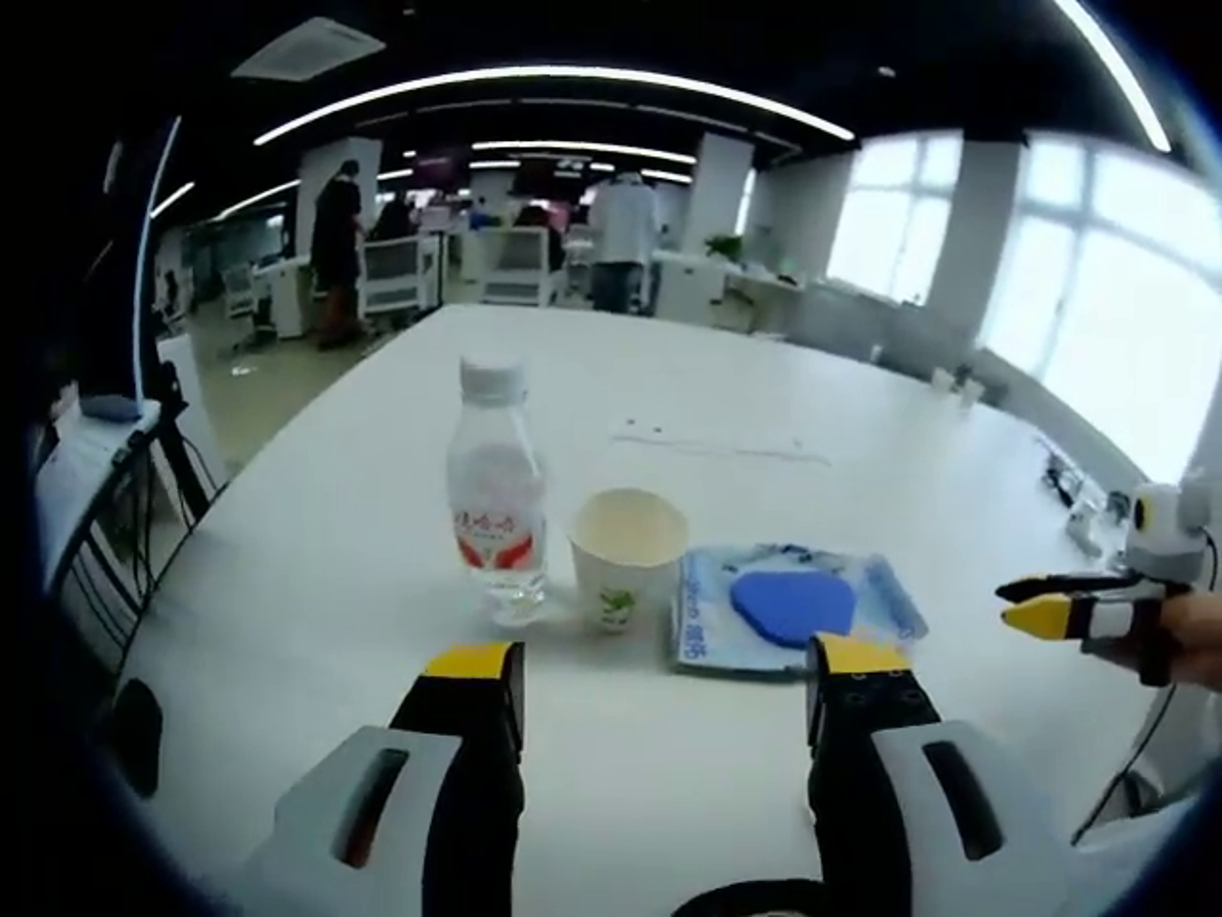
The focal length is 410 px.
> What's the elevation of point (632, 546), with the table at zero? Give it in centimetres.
6.7 cm.
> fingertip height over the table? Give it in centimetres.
12.9 cm.
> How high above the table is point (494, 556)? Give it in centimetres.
7.7 cm.
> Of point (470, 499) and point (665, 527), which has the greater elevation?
Point (470, 499).
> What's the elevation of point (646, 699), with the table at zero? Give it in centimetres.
0.0 cm.
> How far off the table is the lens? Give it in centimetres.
24.1 cm.
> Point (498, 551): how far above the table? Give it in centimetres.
8.1 cm.
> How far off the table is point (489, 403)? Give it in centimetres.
15.7 cm.
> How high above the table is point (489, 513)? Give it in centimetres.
10.6 cm.
